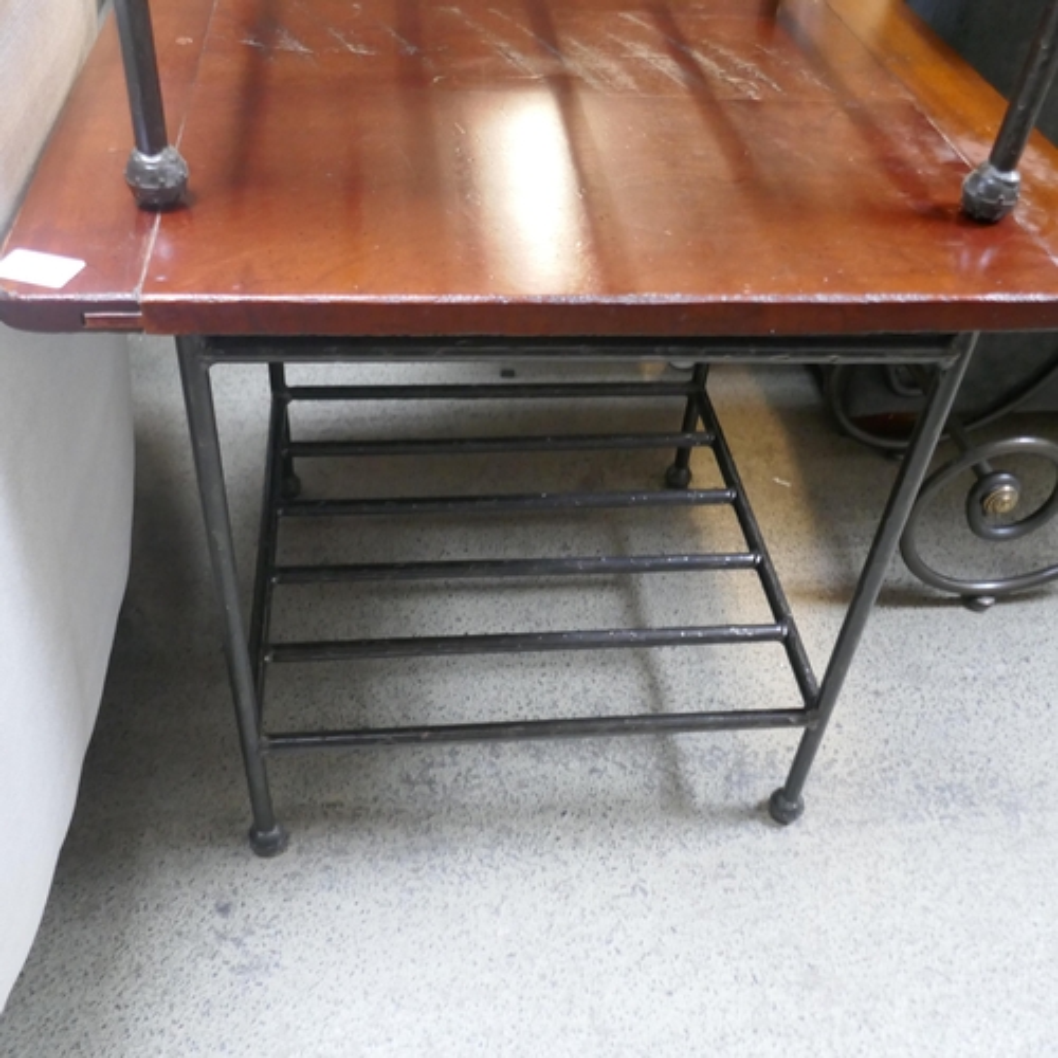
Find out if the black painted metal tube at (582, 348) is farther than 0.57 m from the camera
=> yes
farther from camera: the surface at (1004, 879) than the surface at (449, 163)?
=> yes
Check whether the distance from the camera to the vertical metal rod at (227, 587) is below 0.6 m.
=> no
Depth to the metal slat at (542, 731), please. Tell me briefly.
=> Close to 1.4 m.
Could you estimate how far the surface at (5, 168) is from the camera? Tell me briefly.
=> Looks like 1.1 m.
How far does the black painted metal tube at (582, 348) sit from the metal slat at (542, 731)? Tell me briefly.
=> Close to 0.4 m.
